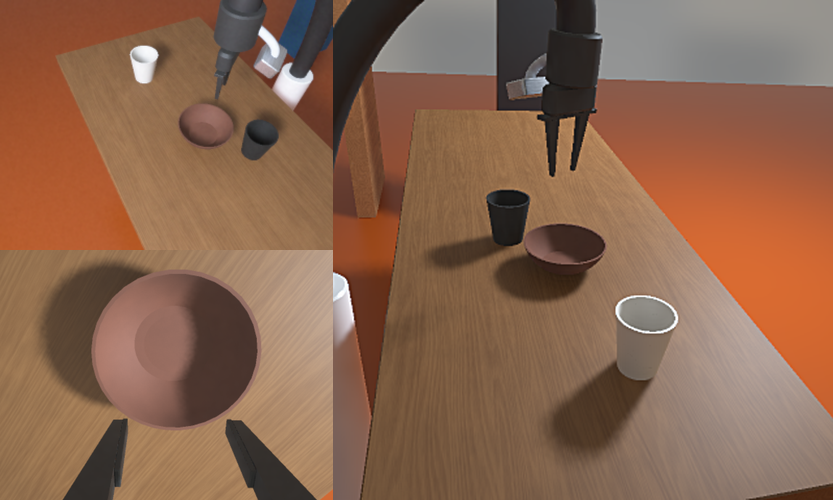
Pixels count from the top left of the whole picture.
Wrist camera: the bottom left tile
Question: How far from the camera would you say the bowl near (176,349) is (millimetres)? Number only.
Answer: 260

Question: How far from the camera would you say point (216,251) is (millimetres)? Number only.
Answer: 233

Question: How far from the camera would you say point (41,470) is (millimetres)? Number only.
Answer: 314

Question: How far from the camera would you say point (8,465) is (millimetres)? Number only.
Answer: 311

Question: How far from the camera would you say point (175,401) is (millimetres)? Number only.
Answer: 265

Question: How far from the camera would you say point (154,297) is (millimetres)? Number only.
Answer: 233

